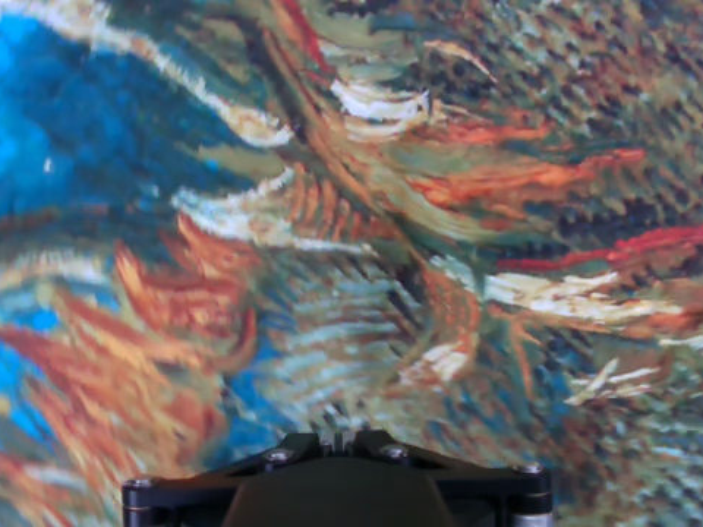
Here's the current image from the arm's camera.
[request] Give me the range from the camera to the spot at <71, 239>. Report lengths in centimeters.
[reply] 28.4cm.
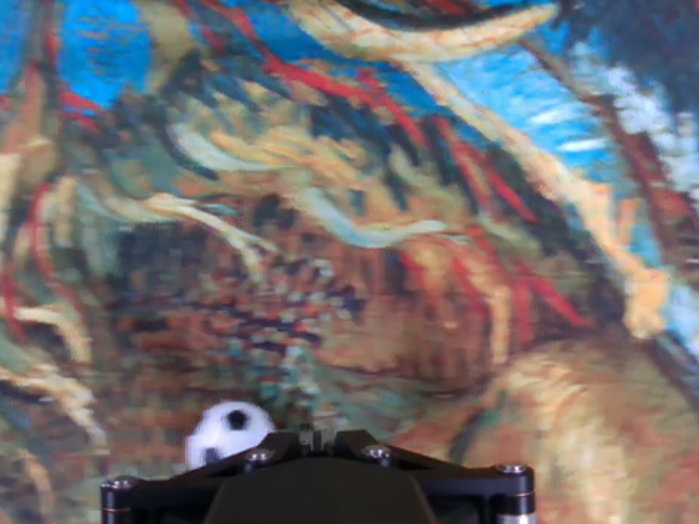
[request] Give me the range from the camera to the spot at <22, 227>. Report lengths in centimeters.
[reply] 28.2cm.
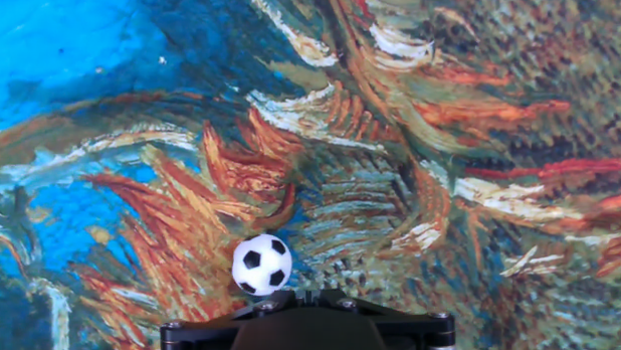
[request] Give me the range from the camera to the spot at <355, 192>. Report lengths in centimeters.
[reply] 29.3cm.
